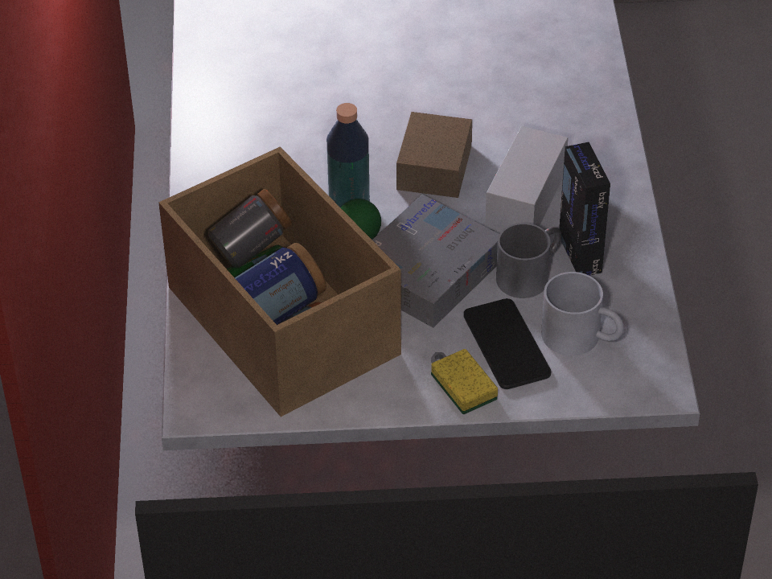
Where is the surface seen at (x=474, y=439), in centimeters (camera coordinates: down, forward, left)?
(28.8, 398.3, -16.9)

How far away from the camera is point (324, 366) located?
2.813 meters

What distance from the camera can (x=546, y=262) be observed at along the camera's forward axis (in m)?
2.949

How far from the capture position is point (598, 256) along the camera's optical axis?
2.983 m

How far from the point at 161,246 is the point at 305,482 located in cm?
71.0

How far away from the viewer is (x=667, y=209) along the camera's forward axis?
4421mm

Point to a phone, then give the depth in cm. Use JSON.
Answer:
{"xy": [507, 343], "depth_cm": 290.4}

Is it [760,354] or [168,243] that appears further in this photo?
[760,354]

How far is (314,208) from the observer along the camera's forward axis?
291.9cm

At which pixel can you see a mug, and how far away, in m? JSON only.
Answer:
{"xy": [524, 259], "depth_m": 2.921}

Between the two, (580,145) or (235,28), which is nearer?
(580,145)

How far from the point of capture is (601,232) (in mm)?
2947

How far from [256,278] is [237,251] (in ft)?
0.294

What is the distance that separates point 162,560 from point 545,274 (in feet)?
2.433

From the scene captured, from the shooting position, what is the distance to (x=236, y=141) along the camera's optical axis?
3.216 m

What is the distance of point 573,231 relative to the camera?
2.979m

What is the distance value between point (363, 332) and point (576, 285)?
0.318m

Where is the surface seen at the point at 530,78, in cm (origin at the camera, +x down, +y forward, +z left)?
(-33.7, 331.5, -23.1)

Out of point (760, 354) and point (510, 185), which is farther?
point (760, 354)
